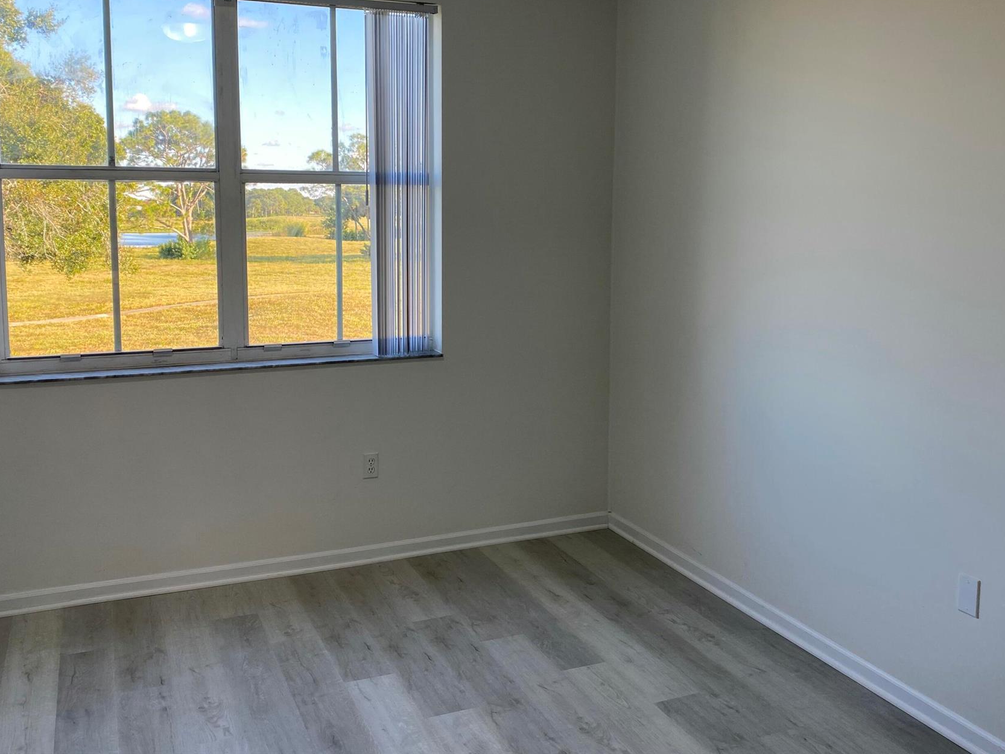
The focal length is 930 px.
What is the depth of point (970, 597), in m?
2.773
